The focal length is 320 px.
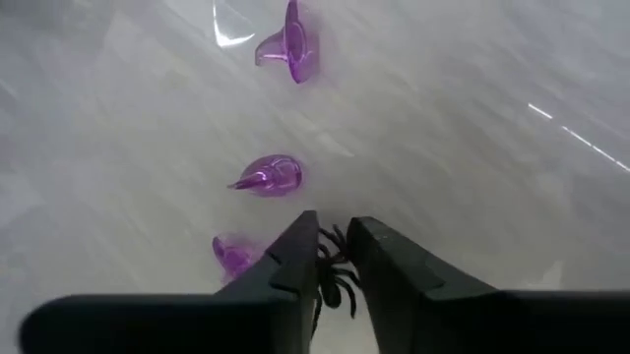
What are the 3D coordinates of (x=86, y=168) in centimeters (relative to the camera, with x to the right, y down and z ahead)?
(-9.4, -0.3, 13.1)

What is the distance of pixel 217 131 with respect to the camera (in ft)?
0.343

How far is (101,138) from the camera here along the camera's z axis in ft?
0.409

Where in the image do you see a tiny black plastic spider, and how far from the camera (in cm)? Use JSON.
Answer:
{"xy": [333, 275], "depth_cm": 9.2}

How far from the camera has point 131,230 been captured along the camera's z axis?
126 mm

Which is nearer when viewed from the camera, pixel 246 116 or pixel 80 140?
pixel 246 116

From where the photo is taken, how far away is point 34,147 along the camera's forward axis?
0.462ft

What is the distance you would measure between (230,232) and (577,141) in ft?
0.319

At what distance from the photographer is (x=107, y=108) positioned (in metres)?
0.121

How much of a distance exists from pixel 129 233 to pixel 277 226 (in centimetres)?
6.8

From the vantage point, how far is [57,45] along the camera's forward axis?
126mm

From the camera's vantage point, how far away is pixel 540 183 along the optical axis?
0.243ft

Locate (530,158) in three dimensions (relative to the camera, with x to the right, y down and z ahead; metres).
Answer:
(0.050, -0.004, 0.074)

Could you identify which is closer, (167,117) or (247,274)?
(247,274)

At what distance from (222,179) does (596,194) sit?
0.099 metres

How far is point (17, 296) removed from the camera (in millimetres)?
165

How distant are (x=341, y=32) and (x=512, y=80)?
0.043m

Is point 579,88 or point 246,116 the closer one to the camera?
point 579,88
